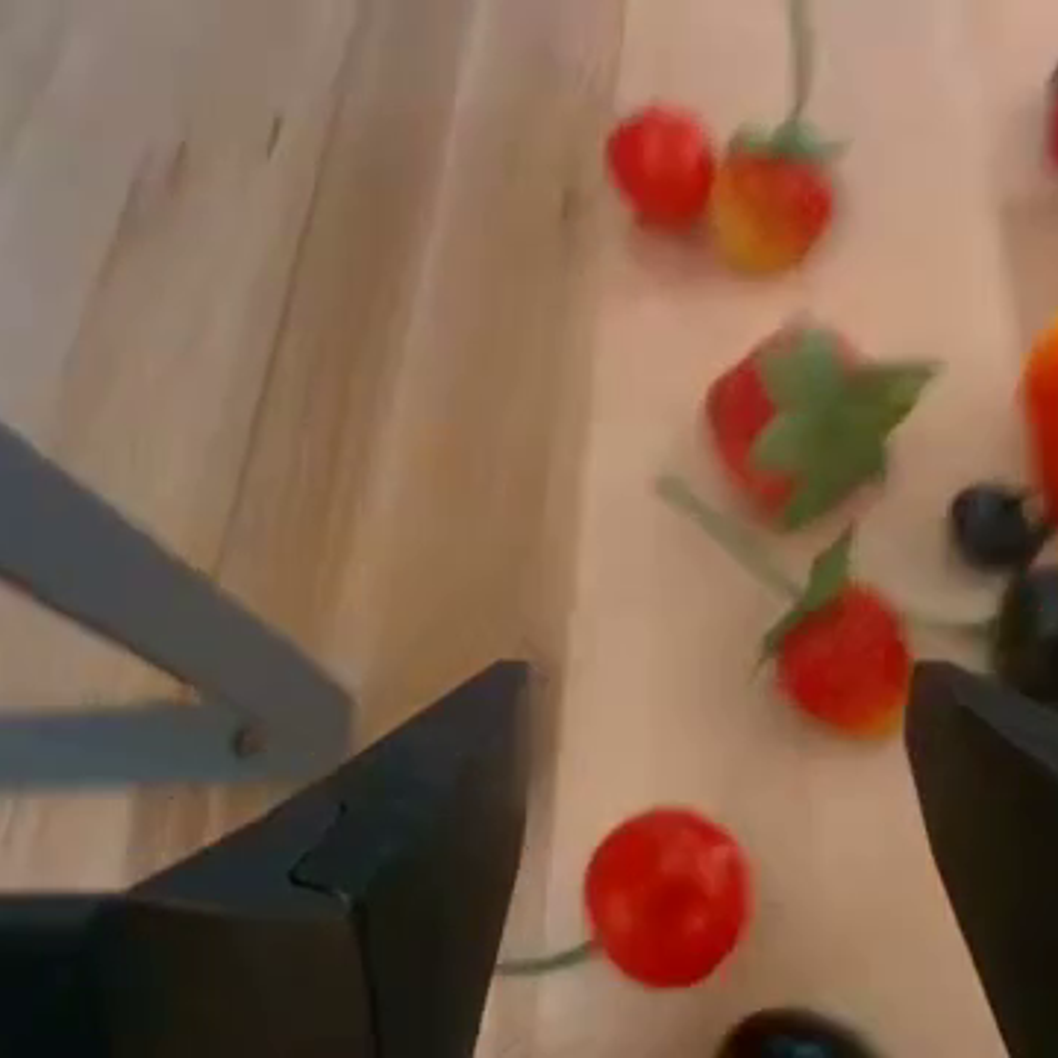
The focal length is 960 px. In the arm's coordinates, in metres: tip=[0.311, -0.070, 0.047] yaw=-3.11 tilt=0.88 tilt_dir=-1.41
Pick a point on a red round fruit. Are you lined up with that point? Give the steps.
Red round fruit: at (665, 877)
Going straight down, the gripper lands at: (766, 820)
Gap right in the picture ~ -0.015 m
Gap up in the picture ~ -0.012 m
Picture right, in the arm's axes = (cos(yaw), sin(yaw)) = (cos(-3.11), sin(-3.11)) = (-1.000, -0.032)
Picture up, in the arm's axes = (-sin(yaw), cos(yaw)) = (0.032, -1.000)
Move = gap right * picture right + gap up * picture up = -0.015 * (-1.000, -0.032) + (-0.012) * (0.032, -1.000) = (0.015, 0.012) m
Target = tip + move = (0.311, -0.070) + (0.015, 0.012) = (0.326, -0.058) m
Length of the move = sqrt(0.015**2 + 0.012**2) = 0.019 m
Lined up (within 0.02 m)? 0.019 < 0.02, so yes
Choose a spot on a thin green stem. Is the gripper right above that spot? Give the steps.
Thin green stem: at (542, 968)
Going straight down, the gripper lands at: (766, 820)
Gap right in the picture ~ -0.038 m
Gap up in the picture ~ -0.022 m
Picture right, in the arm's axes = (cos(yaw), sin(yaw)) = (cos(-3.11), sin(-3.11)) = (-1.000, -0.032)
Picture up, in the arm's axes = (-sin(yaw), cos(yaw)) = (0.032, -1.000)
Move = gap right * picture right + gap up * picture up = -0.038 * (-1.000, -0.032) + (-0.022) * (0.032, -1.000) = (0.037, 0.023) m
Target = tip + move = (0.311, -0.070) + (0.037, 0.023) = (0.348, -0.047) m
Length of the move = sqrt(0.037**2 + 0.023**2) = 0.044 m
Lined up (within 0.02 m)? 0.044 >= 0.02, so no
